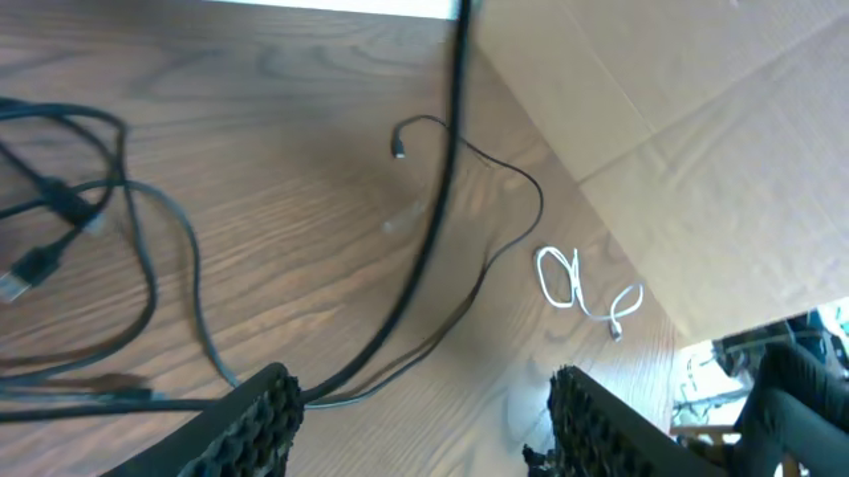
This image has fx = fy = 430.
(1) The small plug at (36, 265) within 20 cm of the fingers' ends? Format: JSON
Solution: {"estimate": false}
